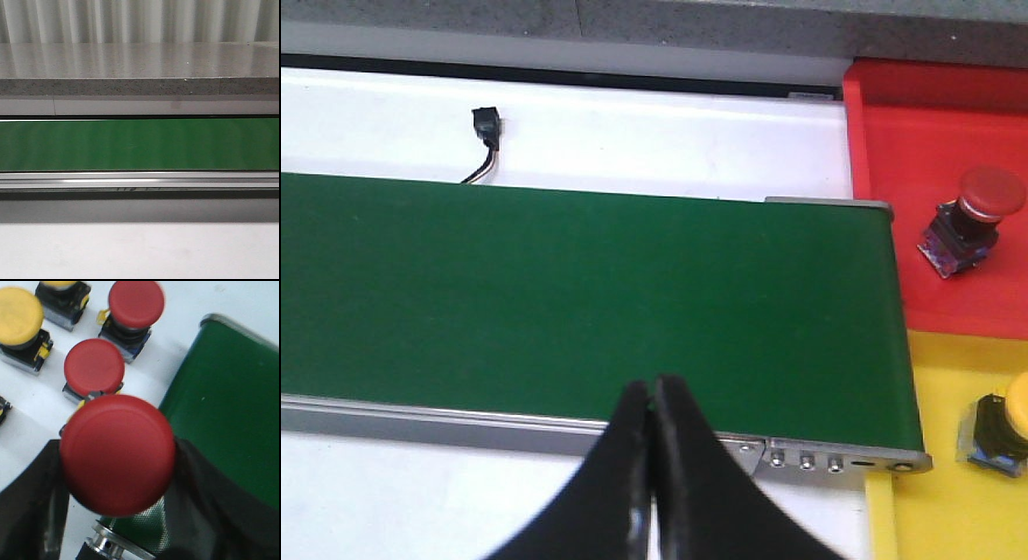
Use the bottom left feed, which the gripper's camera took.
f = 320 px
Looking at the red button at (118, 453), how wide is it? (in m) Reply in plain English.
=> Best guess: 0.039 m.
